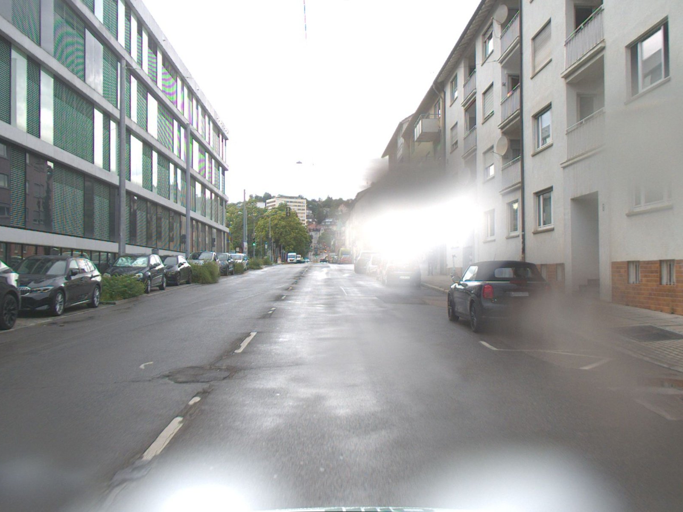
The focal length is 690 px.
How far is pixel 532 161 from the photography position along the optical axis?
25.9 metres

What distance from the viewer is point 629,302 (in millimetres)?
17666

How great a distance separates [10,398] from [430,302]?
15.8 metres

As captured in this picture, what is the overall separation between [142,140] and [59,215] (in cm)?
1520

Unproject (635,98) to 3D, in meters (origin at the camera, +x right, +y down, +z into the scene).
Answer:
(7.40, -3.77, 17.30)

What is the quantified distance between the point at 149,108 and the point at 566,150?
3219cm

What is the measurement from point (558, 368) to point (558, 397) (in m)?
2.14

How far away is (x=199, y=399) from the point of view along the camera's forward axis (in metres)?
7.17

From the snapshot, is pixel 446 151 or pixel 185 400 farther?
pixel 446 151

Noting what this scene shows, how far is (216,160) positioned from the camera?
249 ft

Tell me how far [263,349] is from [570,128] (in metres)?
15.0

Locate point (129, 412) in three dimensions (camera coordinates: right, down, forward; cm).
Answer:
(-200, 141, 652)

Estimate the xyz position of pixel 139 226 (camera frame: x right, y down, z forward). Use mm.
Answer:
(-12878, -1811, 43940)

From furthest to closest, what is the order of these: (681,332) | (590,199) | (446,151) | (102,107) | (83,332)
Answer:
(446,151)
(102,107)
(590,199)
(83,332)
(681,332)

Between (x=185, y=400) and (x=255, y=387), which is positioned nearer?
(x=185, y=400)

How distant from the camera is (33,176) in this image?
2786cm

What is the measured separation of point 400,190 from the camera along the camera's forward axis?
63697 millimetres

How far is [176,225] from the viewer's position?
180 feet

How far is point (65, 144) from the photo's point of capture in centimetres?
3150

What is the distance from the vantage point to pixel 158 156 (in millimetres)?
49186

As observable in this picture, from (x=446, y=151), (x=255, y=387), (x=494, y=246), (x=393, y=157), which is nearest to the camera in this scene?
(x=255, y=387)

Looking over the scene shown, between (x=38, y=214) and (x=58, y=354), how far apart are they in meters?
19.7

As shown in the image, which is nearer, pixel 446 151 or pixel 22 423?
pixel 22 423
